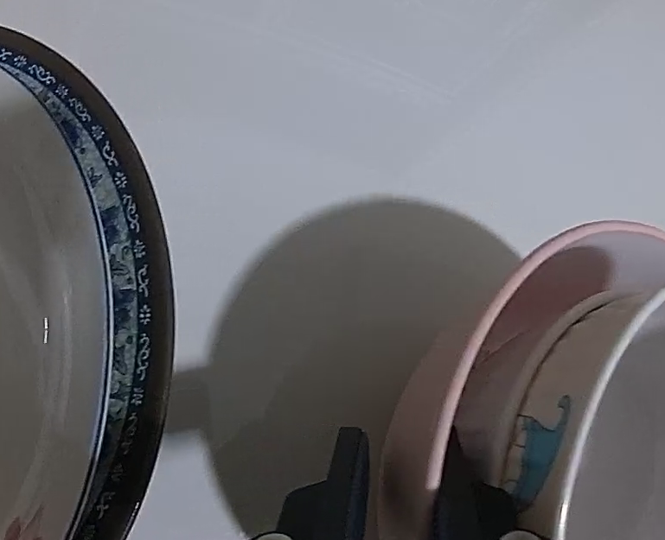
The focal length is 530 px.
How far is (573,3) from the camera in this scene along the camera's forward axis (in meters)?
0.29

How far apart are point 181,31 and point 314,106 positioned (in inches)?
2.49

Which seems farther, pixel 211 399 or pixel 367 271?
pixel 367 271

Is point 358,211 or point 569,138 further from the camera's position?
point 569,138

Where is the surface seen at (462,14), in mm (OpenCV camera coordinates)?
(64, -135, 250)

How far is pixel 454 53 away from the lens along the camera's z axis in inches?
9.39

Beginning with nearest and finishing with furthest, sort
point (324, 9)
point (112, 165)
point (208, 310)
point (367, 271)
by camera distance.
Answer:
point (112, 165), point (208, 310), point (367, 271), point (324, 9)

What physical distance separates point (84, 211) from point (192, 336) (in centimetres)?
5.9

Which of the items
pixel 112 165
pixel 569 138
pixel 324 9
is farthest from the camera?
pixel 569 138

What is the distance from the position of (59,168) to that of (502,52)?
22.2cm

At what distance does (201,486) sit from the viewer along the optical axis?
153 millimetres

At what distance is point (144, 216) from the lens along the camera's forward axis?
14.0 centimetres

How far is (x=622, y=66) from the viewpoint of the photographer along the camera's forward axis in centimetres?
29.5

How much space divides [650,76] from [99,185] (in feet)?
1.15

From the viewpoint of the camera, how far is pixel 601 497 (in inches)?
5.72

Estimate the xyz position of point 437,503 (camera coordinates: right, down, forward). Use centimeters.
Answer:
(1.9, 4.3, 9.1)

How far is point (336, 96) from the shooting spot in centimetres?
20.8

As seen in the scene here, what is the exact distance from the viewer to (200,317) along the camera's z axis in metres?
0.17

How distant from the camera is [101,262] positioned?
12.0 cm

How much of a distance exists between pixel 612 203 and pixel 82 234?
0.25 meters

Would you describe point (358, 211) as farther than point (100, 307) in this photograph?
Yes

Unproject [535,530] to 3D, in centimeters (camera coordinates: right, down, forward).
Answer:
(3.6, 4.7, 8.3)

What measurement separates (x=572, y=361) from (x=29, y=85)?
0.17 m
